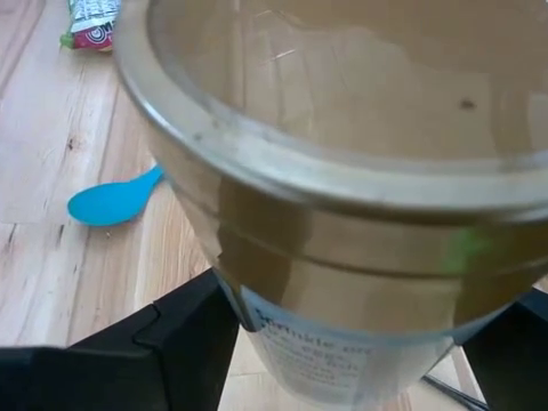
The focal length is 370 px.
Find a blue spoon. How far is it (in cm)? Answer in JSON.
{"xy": [109, 204], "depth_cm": 25.2}
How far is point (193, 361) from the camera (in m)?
0.070
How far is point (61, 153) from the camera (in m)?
0.273
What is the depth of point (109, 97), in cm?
31.5
